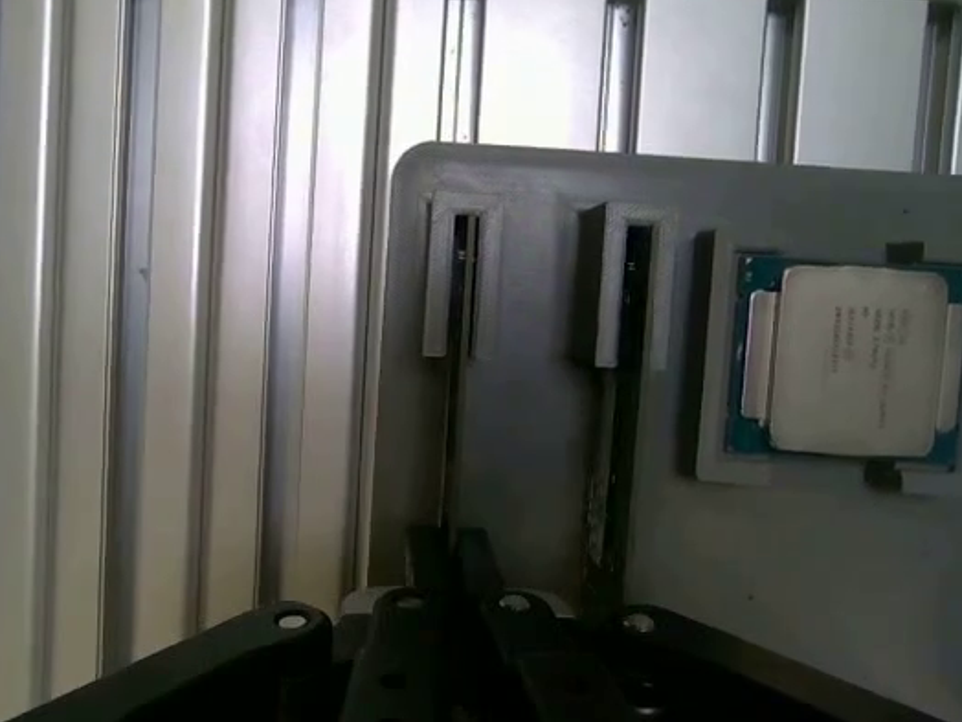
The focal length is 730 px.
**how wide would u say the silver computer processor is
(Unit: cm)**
3.7

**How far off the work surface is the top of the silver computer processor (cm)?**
2.4

